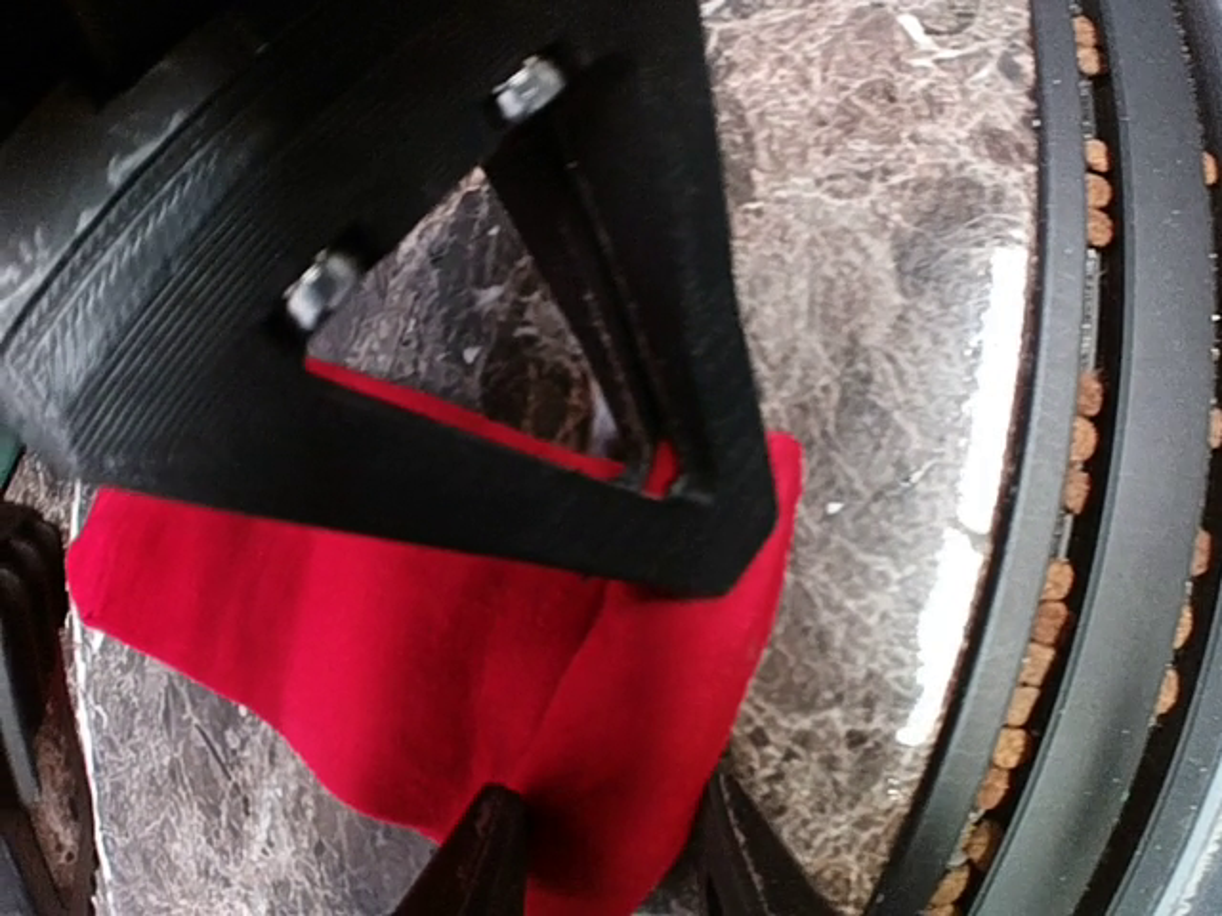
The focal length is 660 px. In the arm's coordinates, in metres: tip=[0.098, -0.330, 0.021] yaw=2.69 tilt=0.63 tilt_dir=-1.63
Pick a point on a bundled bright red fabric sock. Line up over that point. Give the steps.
Bundled bright red fabric sock: at (426, 676)
Where the gripper would land: (609, 802)
Gap right in the image: about -0.035 m
Gap up in the image: about 0.017 m
Image right, in the arm's axes = (cos(yaw), sin(yaw)) = (cos(2.69), sin(2.69)) = (-0.900, 0.436)
Image up, in the arm's axes = (-sin(yaw), cos(yaw)) = (-0.436, -0.900)
Move = gap right * image right + gap up * image up = -0.035 * (-0.900, 0.436) + 0.017 * (-0.436, -0.900) = (0.024, -0.031) m
New position = tip + move = (0.098, -0.330) + (0.024, -0.031) = (0.122, -0.361) m
Length of the move = sqrt(0.024^2 + (-0.031)^2) = 0.039 m
Lined up before moving (within 0.02 m)? 0.039 >= 0.02, so no
